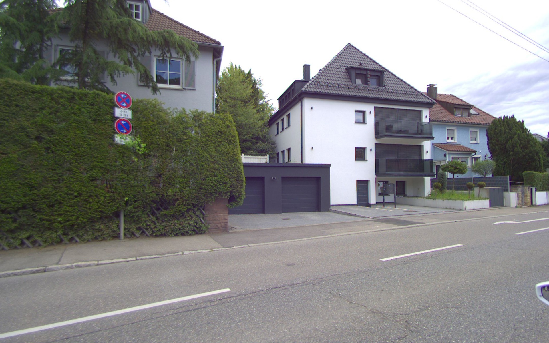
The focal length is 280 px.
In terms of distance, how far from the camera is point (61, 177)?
21.3 feet

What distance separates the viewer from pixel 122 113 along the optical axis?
7282mm

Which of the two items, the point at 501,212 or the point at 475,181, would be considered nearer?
the point at 501,212

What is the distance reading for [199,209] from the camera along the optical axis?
8.38 metres

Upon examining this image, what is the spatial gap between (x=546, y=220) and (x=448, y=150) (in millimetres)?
17337

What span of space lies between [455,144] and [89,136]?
31162 mm

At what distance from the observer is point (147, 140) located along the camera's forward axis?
749cm

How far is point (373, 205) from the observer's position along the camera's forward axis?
58.0ft

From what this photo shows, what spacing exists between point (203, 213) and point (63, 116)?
13.5 feet

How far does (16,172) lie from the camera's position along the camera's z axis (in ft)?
20.0

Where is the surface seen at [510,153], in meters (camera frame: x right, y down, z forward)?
(20.29, -1.72, 24.38)

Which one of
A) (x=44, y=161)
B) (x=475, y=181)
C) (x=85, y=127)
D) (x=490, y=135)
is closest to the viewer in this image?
(x=44, y=161)

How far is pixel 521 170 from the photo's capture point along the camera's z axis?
21.3m

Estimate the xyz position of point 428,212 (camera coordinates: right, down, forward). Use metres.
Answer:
(7.58, 1.86, 14.07)

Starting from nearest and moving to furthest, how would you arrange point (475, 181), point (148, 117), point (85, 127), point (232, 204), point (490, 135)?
point (85, 127), point (148, 117), point (232, 204), point (475, 181), point (490, 135)

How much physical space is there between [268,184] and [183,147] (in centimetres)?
828

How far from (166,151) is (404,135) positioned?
17444 millimetres

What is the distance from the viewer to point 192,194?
799 cm

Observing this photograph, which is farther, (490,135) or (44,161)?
(490,135)

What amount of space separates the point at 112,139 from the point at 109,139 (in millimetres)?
412

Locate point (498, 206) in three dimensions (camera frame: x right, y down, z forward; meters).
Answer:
(13.47, 1.95, 17.12)

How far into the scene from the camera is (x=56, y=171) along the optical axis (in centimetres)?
645
